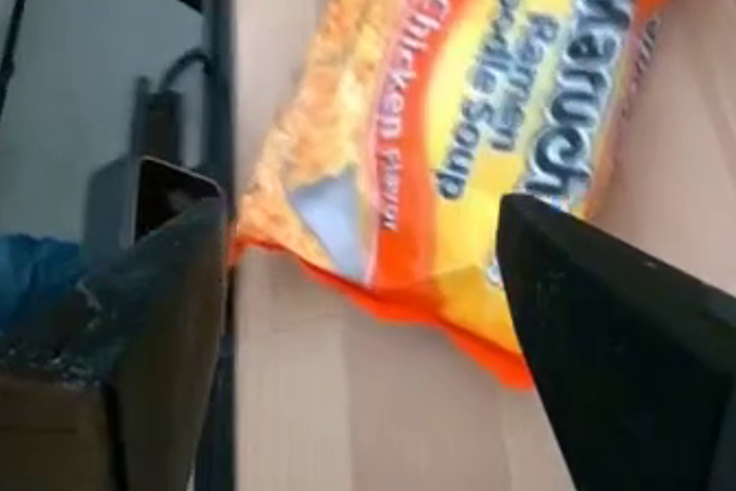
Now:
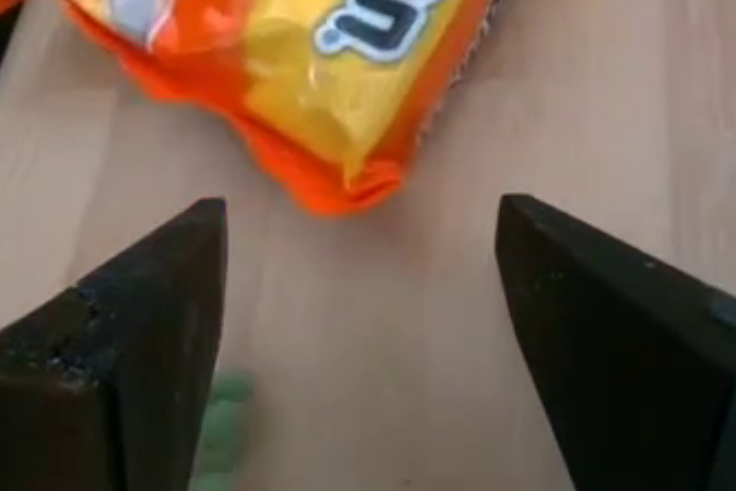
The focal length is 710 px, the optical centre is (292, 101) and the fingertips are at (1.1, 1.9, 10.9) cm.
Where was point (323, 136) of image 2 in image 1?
[506, 334]
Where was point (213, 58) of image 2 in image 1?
[415, 288]
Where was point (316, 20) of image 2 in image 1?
[482, 256]
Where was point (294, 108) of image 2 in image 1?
[481, 317]
